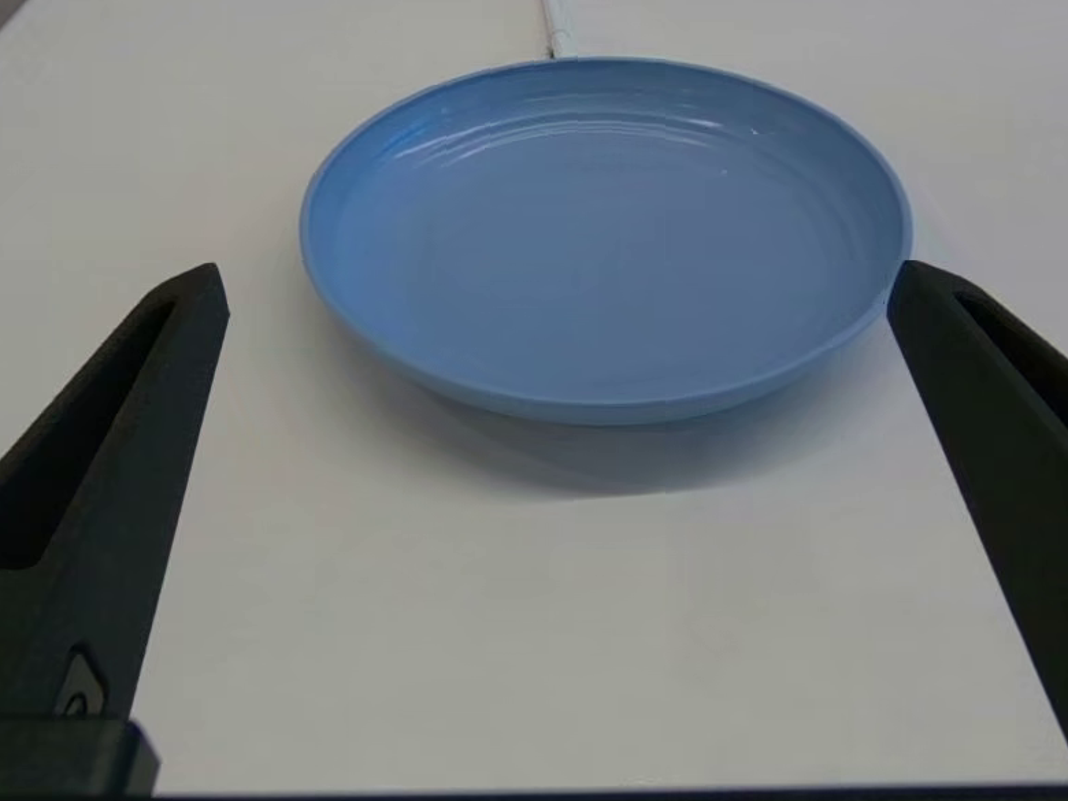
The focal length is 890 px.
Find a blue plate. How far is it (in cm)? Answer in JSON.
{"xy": [608, 227], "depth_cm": 32.1}
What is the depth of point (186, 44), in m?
0.48
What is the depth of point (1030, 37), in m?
0.43
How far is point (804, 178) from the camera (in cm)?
32.9
